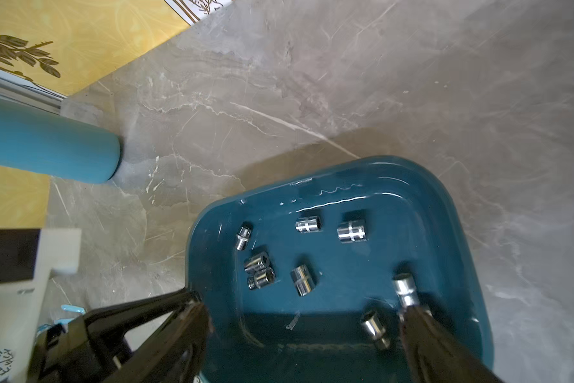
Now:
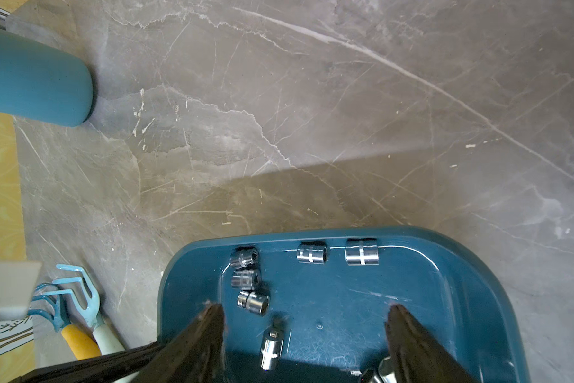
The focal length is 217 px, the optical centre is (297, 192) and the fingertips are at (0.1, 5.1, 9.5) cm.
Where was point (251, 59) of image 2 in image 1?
[240, 138]
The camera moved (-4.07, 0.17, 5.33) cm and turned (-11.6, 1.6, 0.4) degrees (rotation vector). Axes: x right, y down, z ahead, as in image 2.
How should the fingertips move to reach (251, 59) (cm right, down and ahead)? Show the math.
Match in image 1: (240, 138)
Lens distortion: small, but non-square pixels can throw off triangulation
Depth: about 23.4 cm
Right of the camera: about -5.0 cm
Down from the camera: about -13.4 cm
Offset = (right, down, depth) - fingertips = (-5.0, -13.4, 23.4) - (0.1, 5.1, 9.5) = (-5.1, -18.5, 13.9) cm
Between the fingers? no
